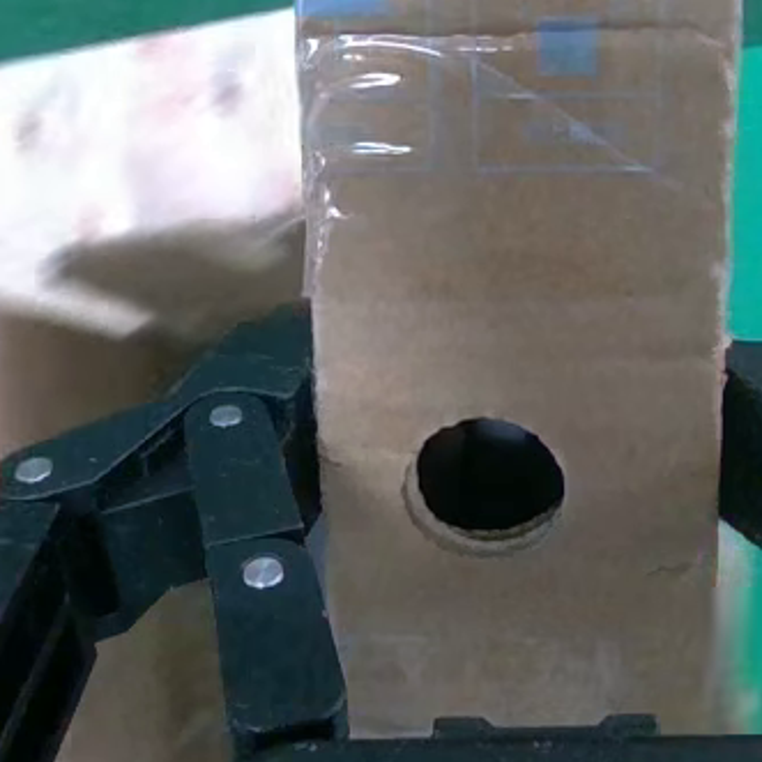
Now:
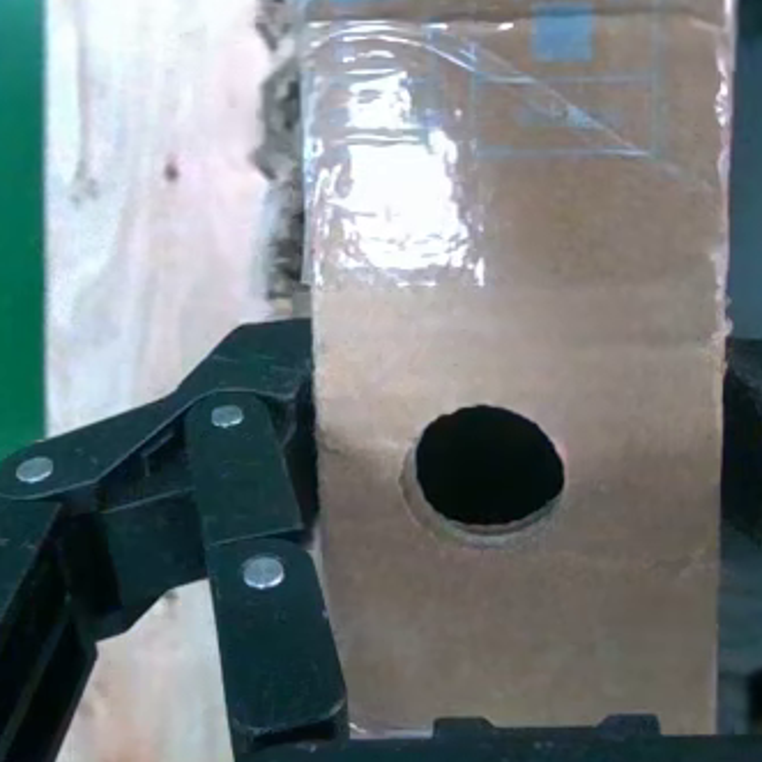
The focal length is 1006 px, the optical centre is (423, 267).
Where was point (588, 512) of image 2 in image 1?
moved
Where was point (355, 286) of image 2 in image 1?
moved
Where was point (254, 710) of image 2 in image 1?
on the gripper
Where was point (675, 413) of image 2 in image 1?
moved
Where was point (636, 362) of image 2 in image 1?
moved
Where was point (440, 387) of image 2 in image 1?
moved
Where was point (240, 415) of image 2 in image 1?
on the gripper
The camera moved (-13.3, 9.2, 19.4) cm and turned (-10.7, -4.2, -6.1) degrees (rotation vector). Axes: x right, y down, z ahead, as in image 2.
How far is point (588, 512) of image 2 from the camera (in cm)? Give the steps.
Same point in image 1: it moved, so can't triangulate
Depth ≈ 12.9 cm
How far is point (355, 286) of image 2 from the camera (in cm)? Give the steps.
Same point in image 1: it moved, so can't triangulate
Depth ≈ 12.7 cm
